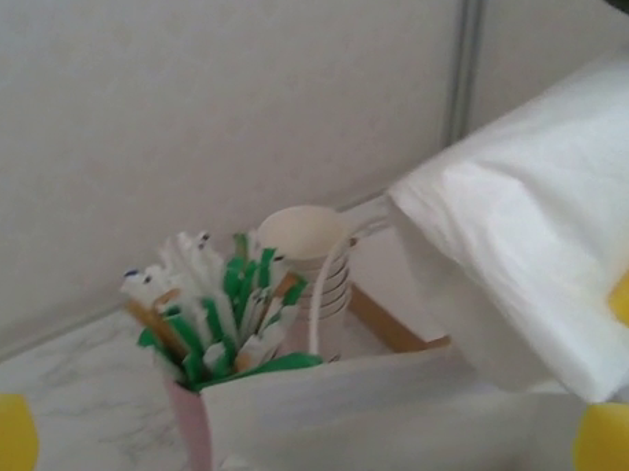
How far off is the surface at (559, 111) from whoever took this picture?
around 183 mm
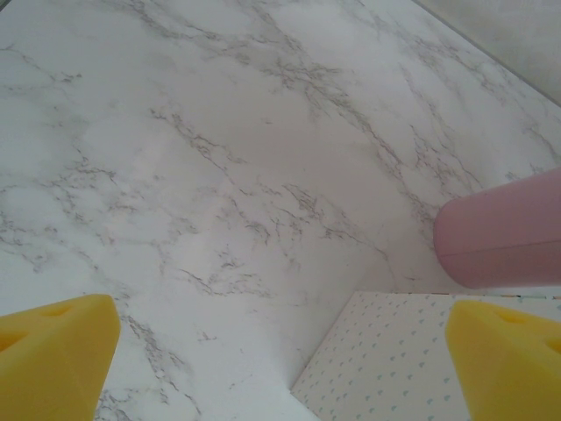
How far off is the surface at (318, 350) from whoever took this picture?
around 306 mm
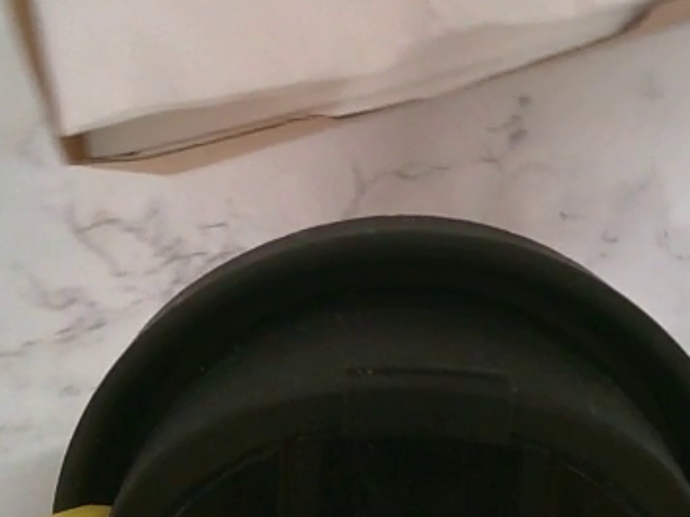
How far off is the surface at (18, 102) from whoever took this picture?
around 250 mm
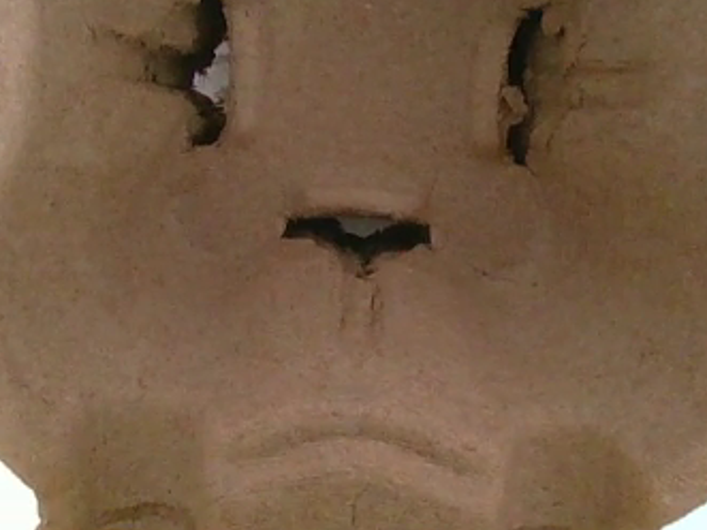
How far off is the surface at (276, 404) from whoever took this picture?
around 96 mm
